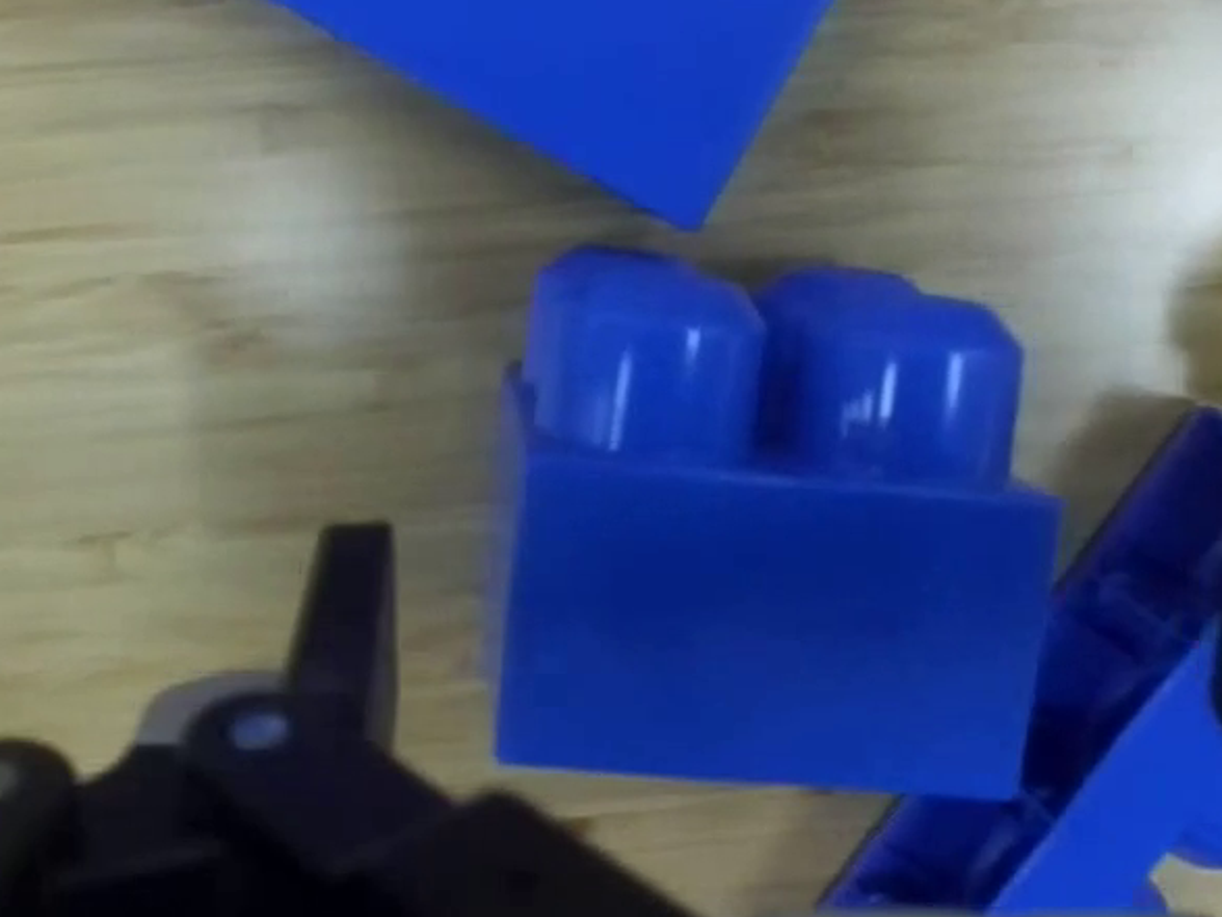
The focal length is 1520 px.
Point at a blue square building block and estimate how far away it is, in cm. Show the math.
Position in the image: (769, 585)
Endpoints: (499, 502), (1054, 547)
Size in pixels = sqrt((1054 - 499)^2 + (547 - 502)^2) = 557 px
Physical size ≈ 6.3 cm
Distance = focal length * physical size / size in pixels = 1520 * 6.3 / 557 = 17.2 cm
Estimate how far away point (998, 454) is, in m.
0.177
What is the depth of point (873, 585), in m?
0.171
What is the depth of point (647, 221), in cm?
22.5
